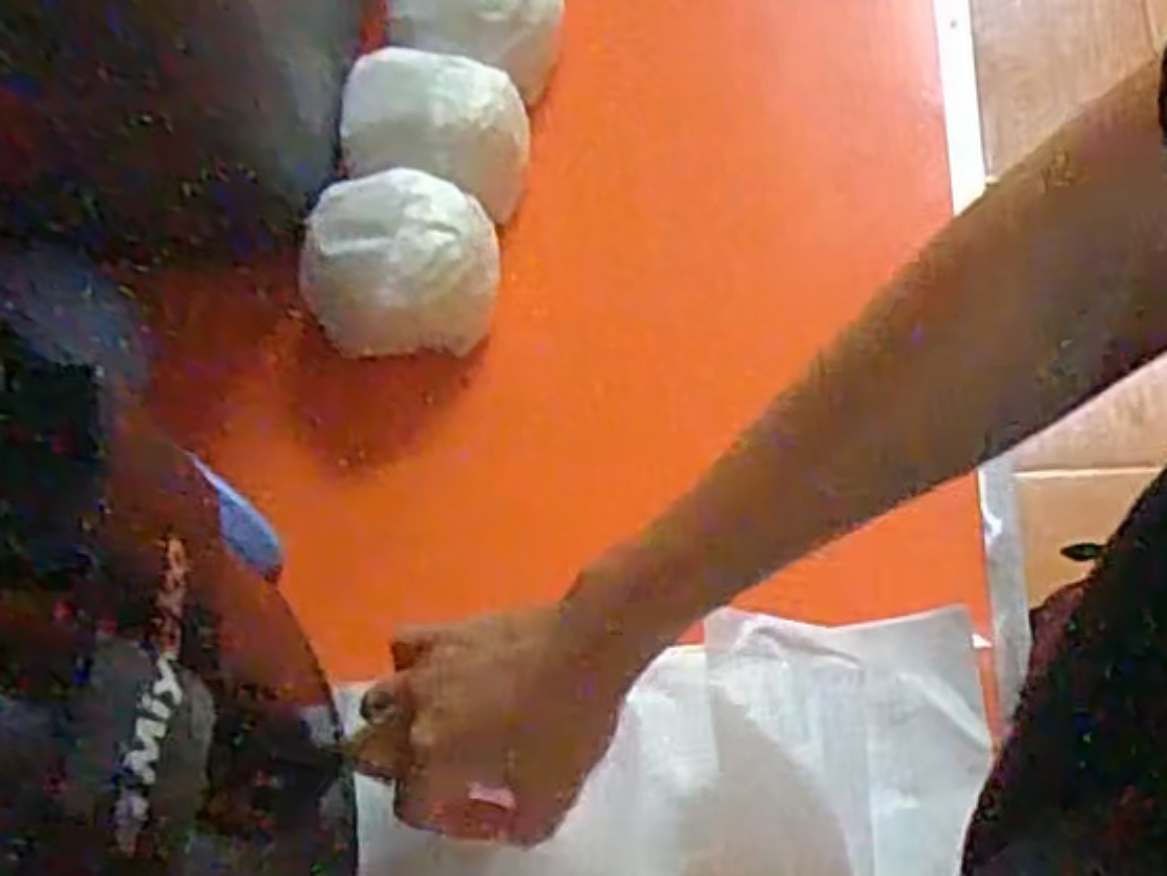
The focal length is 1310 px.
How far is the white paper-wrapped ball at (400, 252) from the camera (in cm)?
59.6
